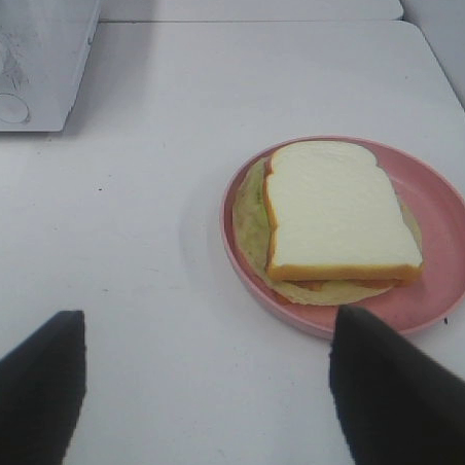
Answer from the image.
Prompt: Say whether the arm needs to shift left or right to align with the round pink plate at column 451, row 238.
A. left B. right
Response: B.

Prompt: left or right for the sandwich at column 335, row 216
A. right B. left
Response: A.

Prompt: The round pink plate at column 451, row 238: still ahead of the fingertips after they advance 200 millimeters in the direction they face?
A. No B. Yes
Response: B.

